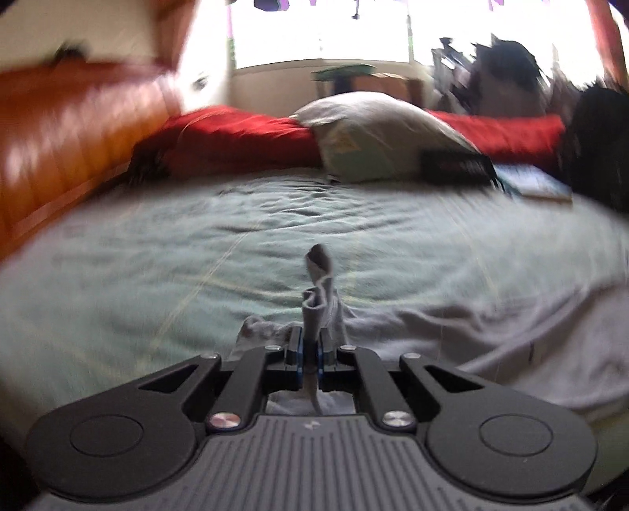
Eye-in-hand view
Q1. How far away from the viewer does the spot at x=150, y=97 sit?
A1. 1.03 m

Q2. Estimate, in the real 3D scene, the distance from the spot at x=150, y=97 to the spot at x=218, y=83.
A2. 1.15 m

Q3. Estimate how far from the lens the spot at x=139, y=217 is.
A3. 0.54 m

Q4. The spot at x=277, y=65 is how far from the spot at x=139, y=217?
A4. 2.25 m

Q5. The spot at x=524, y=100 is less than 0.8 m from camera, true? Reply YES or NO.
A5. NO

